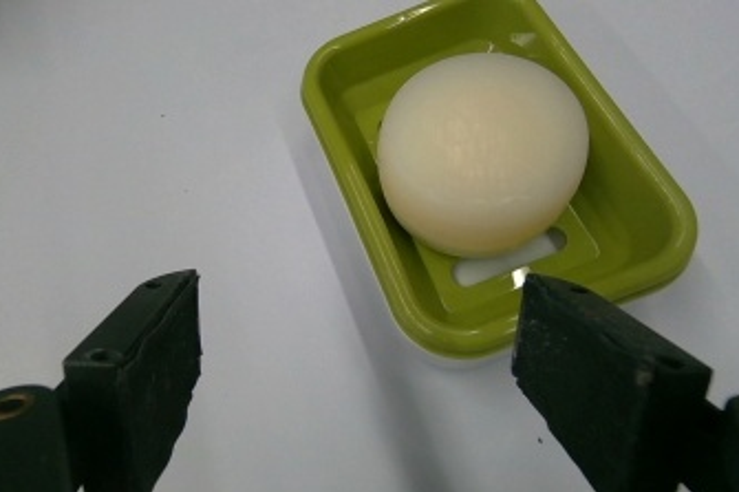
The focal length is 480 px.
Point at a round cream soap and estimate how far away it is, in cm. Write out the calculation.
Pixel: (482, 151)
Edges: (407, 231), (558, 79)
Span in the image = sqrt((558 - 407)^2 + (231 - 79)^2) = 214 px
True span ≈ 6.6 cm
Depth = focal length * true span / span in the image = 480 * 6.6 / 214 = 14.8 cm
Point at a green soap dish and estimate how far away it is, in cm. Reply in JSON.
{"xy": [651, 234], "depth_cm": 14.9}
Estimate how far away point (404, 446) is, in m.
0.163
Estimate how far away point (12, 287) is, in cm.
21.3
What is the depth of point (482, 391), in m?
0.165
